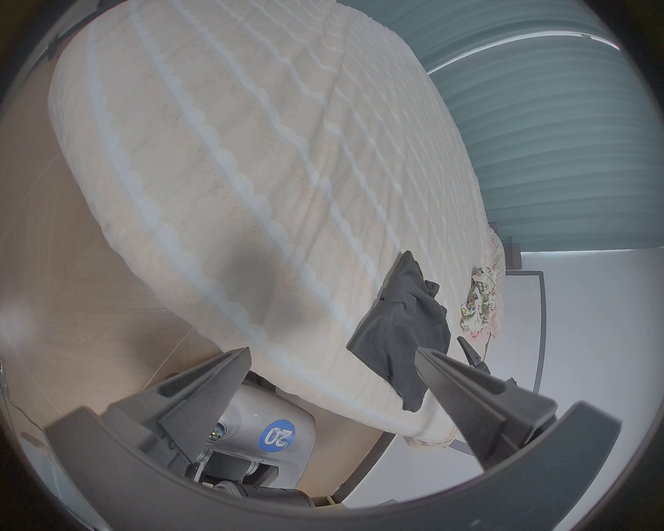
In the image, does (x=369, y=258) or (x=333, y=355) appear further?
(x=369, y=258)

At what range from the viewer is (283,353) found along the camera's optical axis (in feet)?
0.539

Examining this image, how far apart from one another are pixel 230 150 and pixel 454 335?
0.691m

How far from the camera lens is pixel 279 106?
158mm

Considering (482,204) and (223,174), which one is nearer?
(223,174)

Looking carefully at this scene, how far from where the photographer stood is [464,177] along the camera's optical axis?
66.7 cm

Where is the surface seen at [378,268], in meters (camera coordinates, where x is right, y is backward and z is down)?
(0.066, -0.249, 0.004)

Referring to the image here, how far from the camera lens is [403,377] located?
0.804 feet

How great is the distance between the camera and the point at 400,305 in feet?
0.744

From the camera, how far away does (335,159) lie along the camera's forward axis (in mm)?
205

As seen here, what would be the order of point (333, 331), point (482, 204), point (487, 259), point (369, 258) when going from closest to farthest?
point (333, 331) < point (369, 258) < point (487, 259) < point (482, 204)

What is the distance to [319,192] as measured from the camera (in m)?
0.189

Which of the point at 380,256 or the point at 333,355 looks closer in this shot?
the point at 333,355

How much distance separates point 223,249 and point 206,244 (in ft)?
0.046

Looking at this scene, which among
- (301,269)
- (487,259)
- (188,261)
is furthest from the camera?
(487,259)

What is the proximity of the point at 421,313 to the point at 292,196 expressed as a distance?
0.853 feet

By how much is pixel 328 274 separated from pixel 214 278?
0.112 metres

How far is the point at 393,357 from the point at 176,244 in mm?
281

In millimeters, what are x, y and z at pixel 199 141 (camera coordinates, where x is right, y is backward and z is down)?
(-115, -114, -108)

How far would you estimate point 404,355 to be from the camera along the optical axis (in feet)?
0.798

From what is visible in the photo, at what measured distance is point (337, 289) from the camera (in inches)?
7.91

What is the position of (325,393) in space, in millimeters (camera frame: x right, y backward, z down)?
(-8, -199, 164)

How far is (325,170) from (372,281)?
15.3cm
